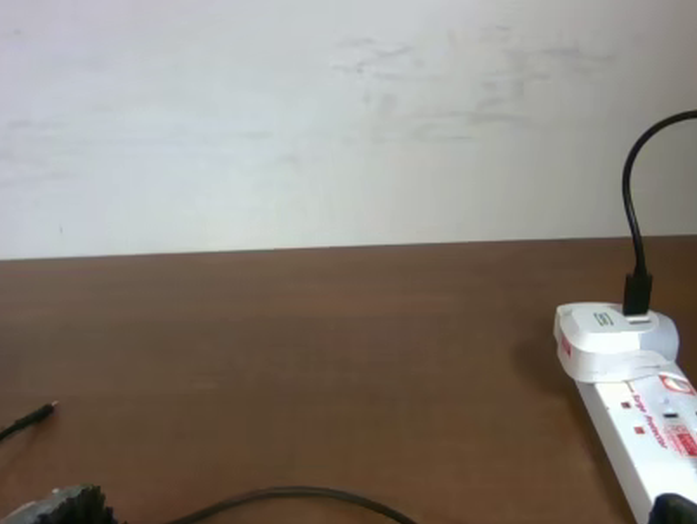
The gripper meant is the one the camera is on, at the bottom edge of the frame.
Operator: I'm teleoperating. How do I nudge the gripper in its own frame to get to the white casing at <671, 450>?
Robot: Right by 158 millimeters, down by 125 millimeters, forward by 176 millimeters
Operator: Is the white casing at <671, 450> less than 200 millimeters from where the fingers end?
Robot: No
